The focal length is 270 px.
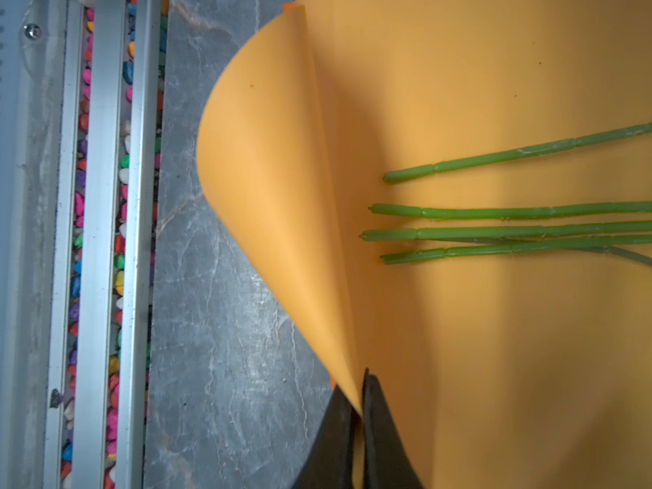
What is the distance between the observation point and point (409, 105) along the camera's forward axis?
0.158 m

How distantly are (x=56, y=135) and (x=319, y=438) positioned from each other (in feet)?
0.827

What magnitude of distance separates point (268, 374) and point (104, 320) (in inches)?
4.55

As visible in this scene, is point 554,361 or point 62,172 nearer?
point 554,361

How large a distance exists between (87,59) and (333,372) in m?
0.263

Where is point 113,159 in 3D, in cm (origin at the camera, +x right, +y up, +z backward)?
(-14.1, 5.4, -19.9)

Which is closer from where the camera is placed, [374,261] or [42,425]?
[374,261]

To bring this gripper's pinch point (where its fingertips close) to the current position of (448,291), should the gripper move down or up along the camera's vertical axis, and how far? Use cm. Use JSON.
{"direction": "up", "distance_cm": 2.2}

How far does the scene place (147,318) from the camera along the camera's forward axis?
0.193 meters

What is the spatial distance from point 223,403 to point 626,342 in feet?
0.787

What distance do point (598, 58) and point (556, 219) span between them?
95 mm

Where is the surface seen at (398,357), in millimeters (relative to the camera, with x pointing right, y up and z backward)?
(42, -60, -154)

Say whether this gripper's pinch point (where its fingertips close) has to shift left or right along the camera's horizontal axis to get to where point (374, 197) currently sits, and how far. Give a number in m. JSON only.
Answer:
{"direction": "right", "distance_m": 0.020}

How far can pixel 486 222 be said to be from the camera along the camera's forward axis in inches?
5.96

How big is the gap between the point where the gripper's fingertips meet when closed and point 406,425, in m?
0.082

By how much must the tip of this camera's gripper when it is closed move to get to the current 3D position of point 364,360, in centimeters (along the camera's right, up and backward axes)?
(1.3, -1.2, -5.6)

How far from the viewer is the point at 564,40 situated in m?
0.147

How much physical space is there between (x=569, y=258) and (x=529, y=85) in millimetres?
99

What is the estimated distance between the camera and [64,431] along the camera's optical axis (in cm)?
20.7

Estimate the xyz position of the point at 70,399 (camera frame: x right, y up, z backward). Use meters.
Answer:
(-0.171, -0.098, -0.208)

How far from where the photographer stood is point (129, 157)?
19.7 centimetres

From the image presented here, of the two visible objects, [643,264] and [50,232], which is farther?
[50,232]

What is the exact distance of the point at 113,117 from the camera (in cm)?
19.9

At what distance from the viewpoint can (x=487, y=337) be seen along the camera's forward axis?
152 mm

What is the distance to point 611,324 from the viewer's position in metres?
0.141
